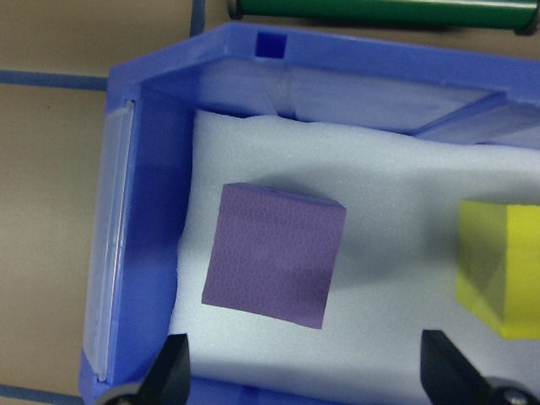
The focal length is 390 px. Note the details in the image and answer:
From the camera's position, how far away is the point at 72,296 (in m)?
0.289

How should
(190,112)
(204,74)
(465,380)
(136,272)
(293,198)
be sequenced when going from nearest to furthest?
(465,380) < (204,74) < (293,198) < (136,272) < (190,112)

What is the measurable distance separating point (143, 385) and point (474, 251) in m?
0.181

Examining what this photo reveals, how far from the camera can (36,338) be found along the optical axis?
0.294 metres

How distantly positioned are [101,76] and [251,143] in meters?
0.130

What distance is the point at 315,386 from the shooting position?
250mm

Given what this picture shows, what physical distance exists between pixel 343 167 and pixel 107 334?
165mm

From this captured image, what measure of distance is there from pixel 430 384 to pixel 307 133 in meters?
0.154

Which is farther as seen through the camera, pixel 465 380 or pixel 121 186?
pixel 121 186

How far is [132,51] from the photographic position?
28.1 centimetres

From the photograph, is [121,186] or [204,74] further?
[121,186]

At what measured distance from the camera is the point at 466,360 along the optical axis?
12.0 cm

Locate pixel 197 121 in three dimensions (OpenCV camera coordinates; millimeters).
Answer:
(-48, -52, 248)

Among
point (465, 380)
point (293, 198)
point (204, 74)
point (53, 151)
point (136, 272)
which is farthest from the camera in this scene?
point (53, 151)

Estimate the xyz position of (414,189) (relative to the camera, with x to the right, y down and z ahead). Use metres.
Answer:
(0.086, -0.008, 0.237)

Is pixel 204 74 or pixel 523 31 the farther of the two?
pixel 523 31

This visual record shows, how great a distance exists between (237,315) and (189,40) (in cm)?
17.0

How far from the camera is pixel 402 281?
24.1cm

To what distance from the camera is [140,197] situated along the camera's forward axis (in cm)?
21.3

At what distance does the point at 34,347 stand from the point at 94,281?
0.424 feet

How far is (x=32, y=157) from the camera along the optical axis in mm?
286

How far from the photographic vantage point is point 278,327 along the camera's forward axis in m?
0.252

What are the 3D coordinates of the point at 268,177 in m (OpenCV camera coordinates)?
(-0.003, -0.016, 0.246)
